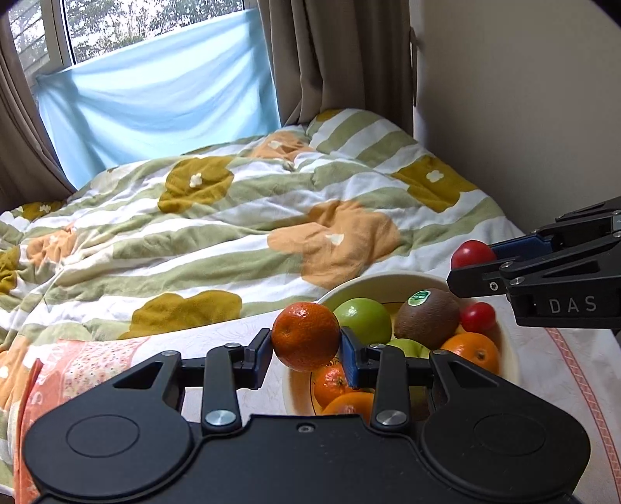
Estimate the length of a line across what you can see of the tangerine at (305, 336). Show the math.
Real span ≈ 3.5 cm
Edges: (300, 371), (311, 302)
Span in the image = √((311 − 300)² + (371 − 302)²) = 70 px
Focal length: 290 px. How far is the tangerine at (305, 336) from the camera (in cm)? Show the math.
Distance from the camera = focal length × real span / span in the image = 290 × 3.5 / 70 = 14.5 cm
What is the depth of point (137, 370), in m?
0.082
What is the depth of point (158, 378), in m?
0.077
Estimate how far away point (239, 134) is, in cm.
125.4
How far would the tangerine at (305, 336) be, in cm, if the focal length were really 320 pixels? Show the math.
Distance from the camera = focal length × real span / span in the image = 320 × 3.5 / 70 = 16.0 cm
